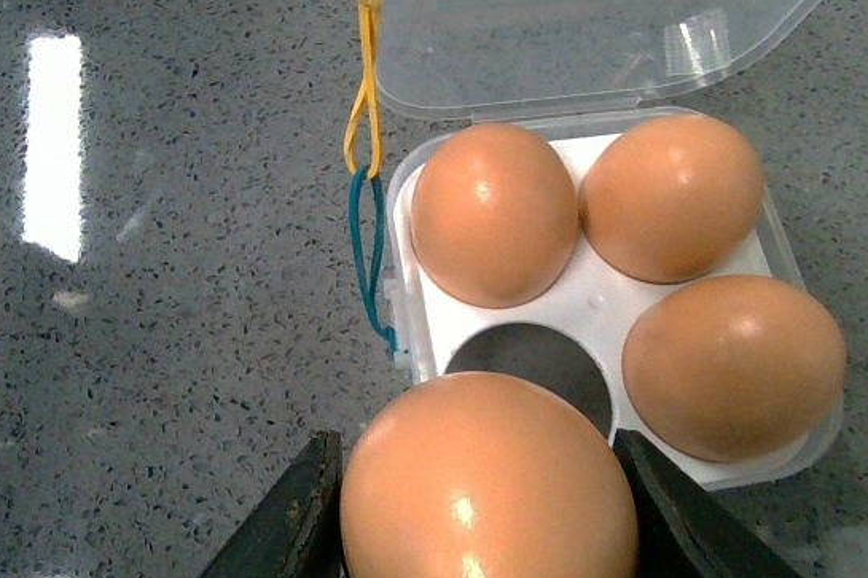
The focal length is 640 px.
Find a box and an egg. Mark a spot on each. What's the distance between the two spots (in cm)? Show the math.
Box: pixel (532, 56), depth ~ 21.4 cm
Egg: pixel (491, 523), depth ~ 7.4 cm
Difference across the image ~ 11.6 cm
Depth difference = 21.4 - 7.4 = 14.0 cm
Straight-line distance = sqrt(difference across the image**2 + depth difference**2) = sqrt(11.6**2 + 14.0**2) = 18.2 cm
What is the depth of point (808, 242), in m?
0.202
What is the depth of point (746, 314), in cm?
12.6
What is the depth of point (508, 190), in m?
0.137
